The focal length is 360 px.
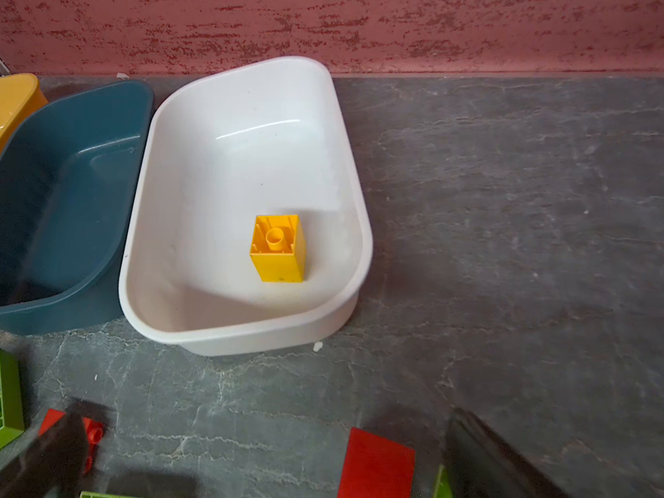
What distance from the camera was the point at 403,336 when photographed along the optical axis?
259mm

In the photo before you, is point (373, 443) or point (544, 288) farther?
point (544, 288)

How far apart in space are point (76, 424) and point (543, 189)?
1.057 ft

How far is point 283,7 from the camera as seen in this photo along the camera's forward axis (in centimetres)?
38.4

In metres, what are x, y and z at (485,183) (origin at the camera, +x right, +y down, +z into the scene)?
(0.116, -0.050, 0.315)

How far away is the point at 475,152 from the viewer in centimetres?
33.3

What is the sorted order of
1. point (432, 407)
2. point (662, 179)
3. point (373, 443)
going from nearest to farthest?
point (373, 443) → point (432, 407) → point (662, 179)

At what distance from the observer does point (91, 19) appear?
0.438 metres

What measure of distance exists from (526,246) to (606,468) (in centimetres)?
12.3

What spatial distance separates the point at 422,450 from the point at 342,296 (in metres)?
0.095

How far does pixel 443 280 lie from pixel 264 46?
0.333m

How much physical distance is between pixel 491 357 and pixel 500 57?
0.956 feet

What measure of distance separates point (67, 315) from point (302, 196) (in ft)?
0.671

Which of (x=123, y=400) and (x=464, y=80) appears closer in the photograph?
(x=123, y=400)

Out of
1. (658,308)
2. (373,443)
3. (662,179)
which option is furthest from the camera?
(662,179)

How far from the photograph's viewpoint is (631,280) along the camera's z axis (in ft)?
0.880

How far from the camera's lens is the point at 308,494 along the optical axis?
0.217m

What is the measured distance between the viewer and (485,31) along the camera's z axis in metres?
0.376

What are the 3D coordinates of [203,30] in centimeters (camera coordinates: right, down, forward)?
(-16.3, -26.0, 42.4)

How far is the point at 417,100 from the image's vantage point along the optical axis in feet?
1.221

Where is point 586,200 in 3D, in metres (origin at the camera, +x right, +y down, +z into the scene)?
(0.175, -0.034, 0.300)

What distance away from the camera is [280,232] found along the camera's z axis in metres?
0.255

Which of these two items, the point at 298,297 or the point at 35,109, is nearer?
the point at 298,297
